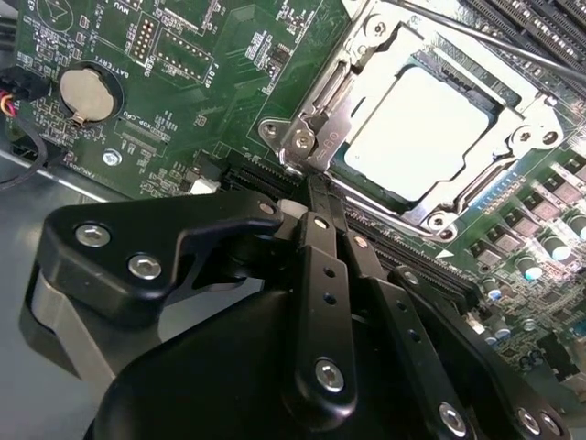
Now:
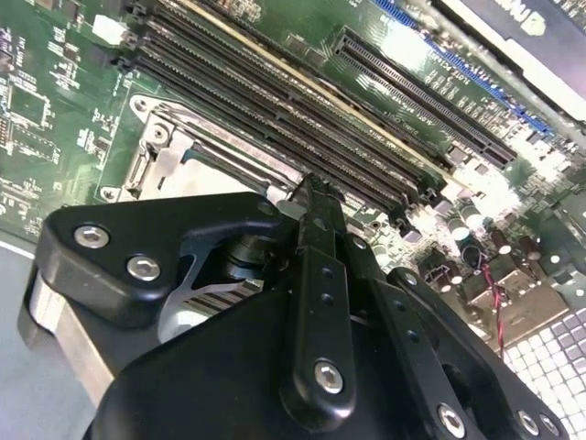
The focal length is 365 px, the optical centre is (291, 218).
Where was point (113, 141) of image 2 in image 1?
[295, 50]
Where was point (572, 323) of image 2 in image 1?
out of view
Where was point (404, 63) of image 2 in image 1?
out of view
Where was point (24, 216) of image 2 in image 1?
[143, 168]
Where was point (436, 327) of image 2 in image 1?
on the gripper
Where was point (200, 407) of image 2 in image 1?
on the gripper
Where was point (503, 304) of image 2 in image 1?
out of view
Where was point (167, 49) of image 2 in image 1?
out of view
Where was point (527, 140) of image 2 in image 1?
out of view
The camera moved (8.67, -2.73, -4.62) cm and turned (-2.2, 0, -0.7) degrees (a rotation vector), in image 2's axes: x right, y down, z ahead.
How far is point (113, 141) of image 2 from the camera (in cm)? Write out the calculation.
Same point in image 1: (295, 50)
Lens distortion: small
Without the rotation = (295, 50) rotated by (2.2, 0, 0.7) degrees = (297, 33)
Disparity in x = 297 - 113 = 184 px
Pixels from centre = 297 - 291 = 6 px
Depth = (focal length * move right - pixels from centre * move ahead) / disparity = (365 * 8.67 - 6 * (-4.62)) / 184 = (3164.55 - (-27.72)) / 184 = 3192.27 / 184 = 17.3 cm
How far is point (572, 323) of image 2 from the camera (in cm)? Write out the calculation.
Same point in image 1: out of view, so can't triangulate
Depth by eye ~ 16.3 cm
